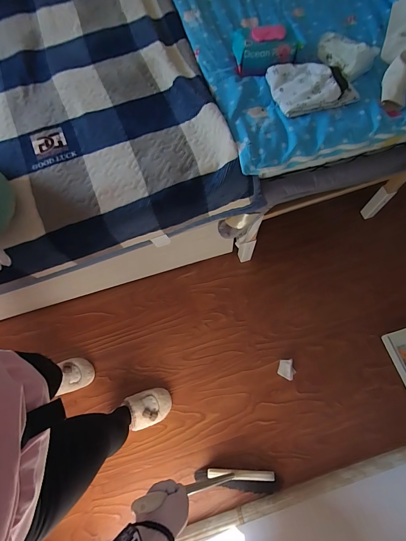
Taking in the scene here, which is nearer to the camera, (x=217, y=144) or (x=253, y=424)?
(x=217, y=144)

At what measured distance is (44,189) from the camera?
0.83 m

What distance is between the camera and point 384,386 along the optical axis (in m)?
1.16

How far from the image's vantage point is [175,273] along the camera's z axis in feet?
4.57

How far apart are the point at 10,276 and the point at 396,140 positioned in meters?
1.24

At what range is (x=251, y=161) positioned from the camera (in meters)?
0.79

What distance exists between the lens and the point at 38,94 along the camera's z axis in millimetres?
954

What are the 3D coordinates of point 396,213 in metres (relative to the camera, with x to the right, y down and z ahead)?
(0.965, -0.276, 1.479)

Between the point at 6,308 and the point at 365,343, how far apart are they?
153.4 centimetres

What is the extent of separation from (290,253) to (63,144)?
39.49 inches

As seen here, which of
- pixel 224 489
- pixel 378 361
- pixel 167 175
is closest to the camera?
pixel 167 175

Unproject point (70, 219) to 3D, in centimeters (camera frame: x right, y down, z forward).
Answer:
(-35.0, -13.1, 80.5)

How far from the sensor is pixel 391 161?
0.97 metres

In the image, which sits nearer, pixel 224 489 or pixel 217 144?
pixel 217 144

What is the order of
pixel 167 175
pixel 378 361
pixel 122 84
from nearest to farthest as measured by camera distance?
pixel 167 175 < pixel 122 84 < pixel 378 361

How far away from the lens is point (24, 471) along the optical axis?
35.4 cm

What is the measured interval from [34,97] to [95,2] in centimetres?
42.4

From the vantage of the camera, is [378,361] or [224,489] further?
[378,361]

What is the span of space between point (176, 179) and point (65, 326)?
88.0 centimetres

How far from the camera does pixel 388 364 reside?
119.6cm

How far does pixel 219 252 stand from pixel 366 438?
97.0 centimetres

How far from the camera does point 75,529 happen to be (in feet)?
3.31

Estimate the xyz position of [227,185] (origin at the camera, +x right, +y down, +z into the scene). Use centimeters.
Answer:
(6.7, -22.7, 82.7)
